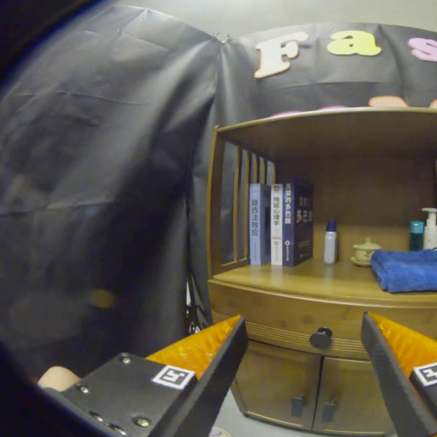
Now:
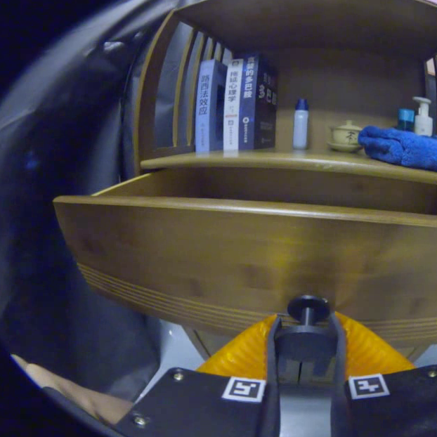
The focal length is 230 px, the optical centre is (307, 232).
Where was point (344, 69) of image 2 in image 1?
[366, 185]
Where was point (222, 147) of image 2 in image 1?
[270, 262]
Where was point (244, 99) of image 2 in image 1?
[285, 224]
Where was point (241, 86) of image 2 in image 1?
[282, 212]
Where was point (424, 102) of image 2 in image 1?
[431, 212]
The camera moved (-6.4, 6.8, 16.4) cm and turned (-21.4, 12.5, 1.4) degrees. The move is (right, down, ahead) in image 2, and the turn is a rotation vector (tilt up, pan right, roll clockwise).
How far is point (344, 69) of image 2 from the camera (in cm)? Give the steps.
In image 1: (366, 185)
Lens distortion: too large to triangulate
Estimated depth ≈ 46.1 cm
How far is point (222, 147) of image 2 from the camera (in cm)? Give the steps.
In image 1: (270, 262)
Lens distortion: too large to triangulate
Estimated depth ≈ 44.8 cm
